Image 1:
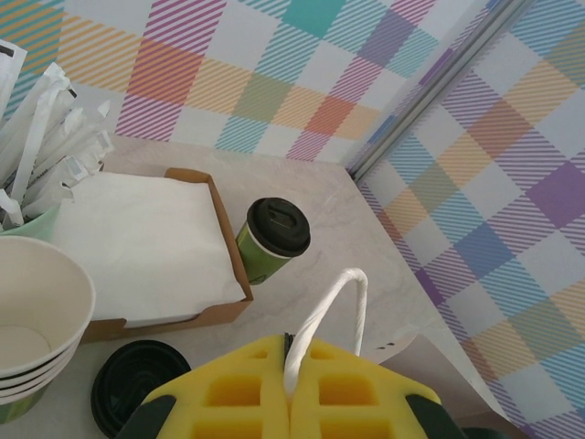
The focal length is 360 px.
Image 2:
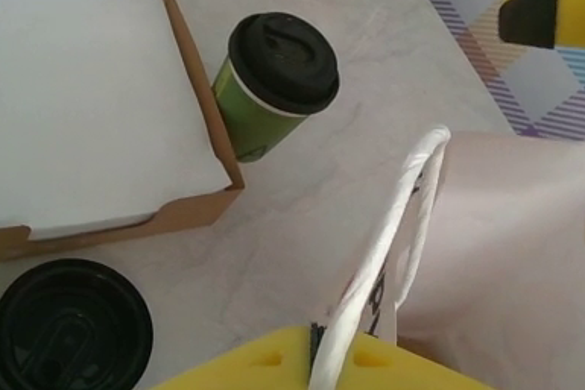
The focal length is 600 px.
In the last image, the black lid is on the left.
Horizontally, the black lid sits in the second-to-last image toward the left.
